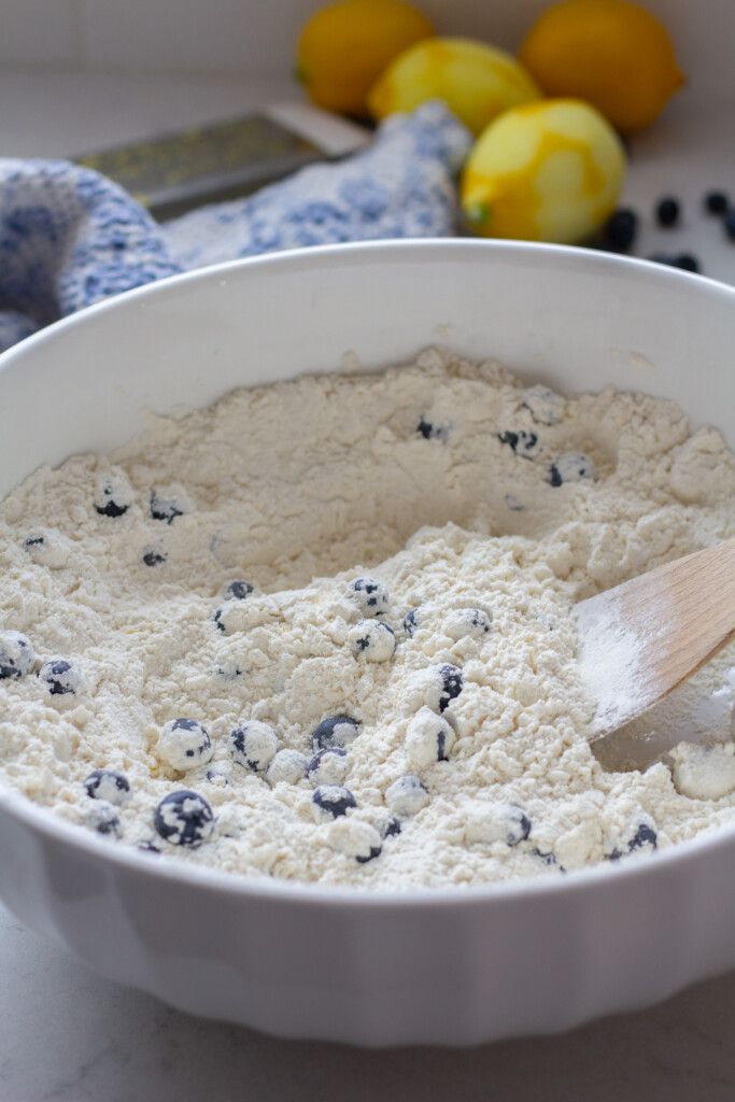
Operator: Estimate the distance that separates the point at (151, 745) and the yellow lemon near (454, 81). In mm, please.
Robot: 386 mm.
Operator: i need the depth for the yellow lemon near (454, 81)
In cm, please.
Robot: 77.4 cm.
